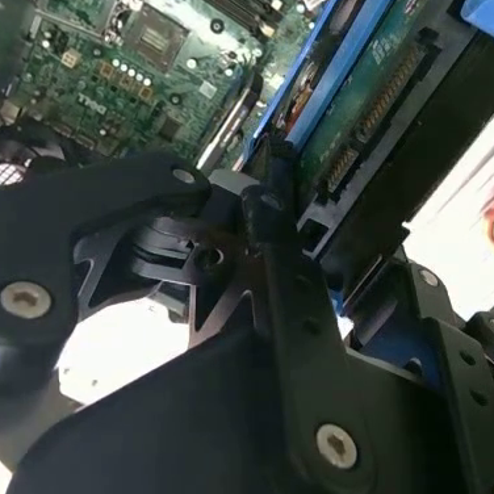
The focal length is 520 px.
### Set the gripper width for the processor chip at (157, 37): how wide is it in cm?
Around 4.1 cm, I'd say.

### How far into the scene is the processor chip at (157, 37), counting from the camera in cm?
I'd estimate 42.9 cm.

